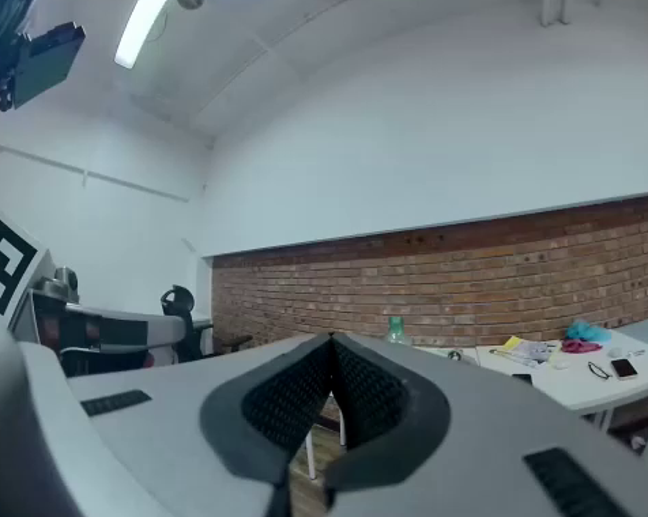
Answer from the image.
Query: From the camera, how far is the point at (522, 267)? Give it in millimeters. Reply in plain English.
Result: Measured from the camera, the point at (522, 267) is 791 millimetres away.
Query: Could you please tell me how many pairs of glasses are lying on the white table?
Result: One pair
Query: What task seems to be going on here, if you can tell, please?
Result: No clear task; the gripper appears empty
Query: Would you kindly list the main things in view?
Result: Gripper, white tables, green bottle, glasses, phone, blue and pink cloths, papers, office chair, brick wall, ceiling light
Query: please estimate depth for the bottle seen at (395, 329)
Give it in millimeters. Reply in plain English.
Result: From the viewpoint of this photo, the bottle seen at (395, 329) is 855 millimetres away.
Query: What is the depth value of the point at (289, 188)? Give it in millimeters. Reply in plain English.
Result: The point at (289, 188) appears at a camera distance of 1547 millimetres.
